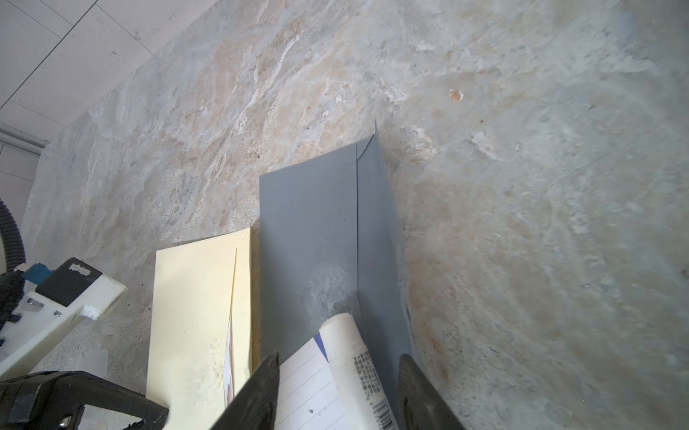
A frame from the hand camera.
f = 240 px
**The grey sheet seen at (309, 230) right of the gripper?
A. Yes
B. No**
B

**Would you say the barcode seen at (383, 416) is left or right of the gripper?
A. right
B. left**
A

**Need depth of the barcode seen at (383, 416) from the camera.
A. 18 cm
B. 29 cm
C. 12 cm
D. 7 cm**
C

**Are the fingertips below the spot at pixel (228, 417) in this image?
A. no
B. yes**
A

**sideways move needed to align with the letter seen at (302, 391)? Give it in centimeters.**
2 cm left

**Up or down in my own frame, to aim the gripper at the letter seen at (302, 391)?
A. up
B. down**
B

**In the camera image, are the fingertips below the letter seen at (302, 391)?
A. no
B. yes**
A

